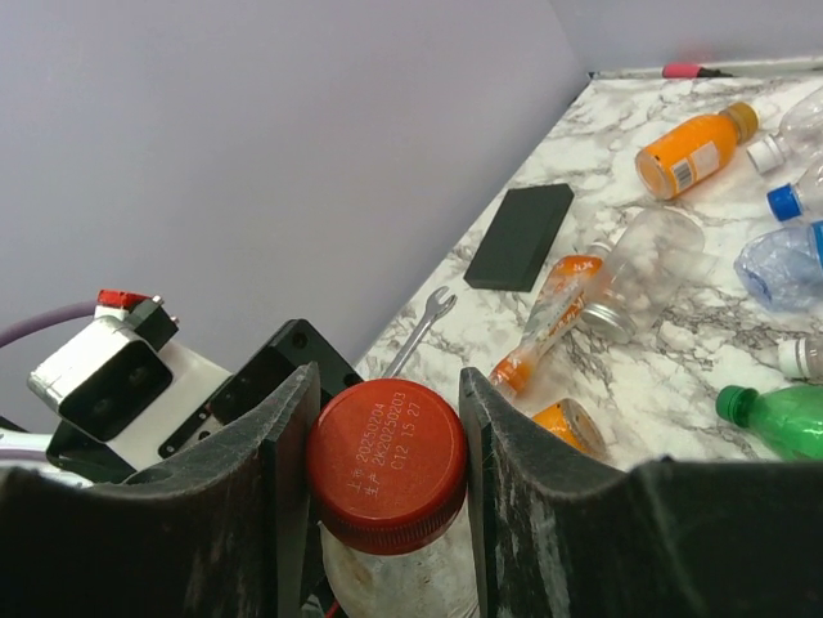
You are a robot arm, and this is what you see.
If you read the photo like a line of English text, does the green bottle at (787, 417) come before or after the middle? after
If the photo were rotated a quarter turn clockwise, would the green bottle at (787, 417) end up nearer the top or bottom? bottom
